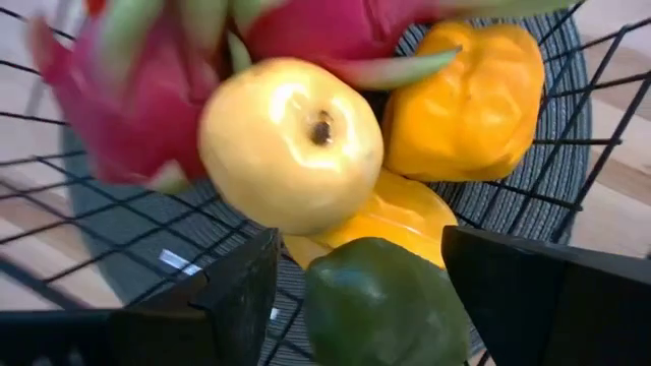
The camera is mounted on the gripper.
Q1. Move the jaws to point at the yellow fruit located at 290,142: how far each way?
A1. 26 mm left and 28 mm up

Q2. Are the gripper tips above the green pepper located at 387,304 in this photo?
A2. Yes

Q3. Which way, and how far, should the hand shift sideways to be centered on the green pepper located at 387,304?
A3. 8 mm right

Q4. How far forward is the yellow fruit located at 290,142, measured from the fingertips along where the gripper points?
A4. About 22 mm

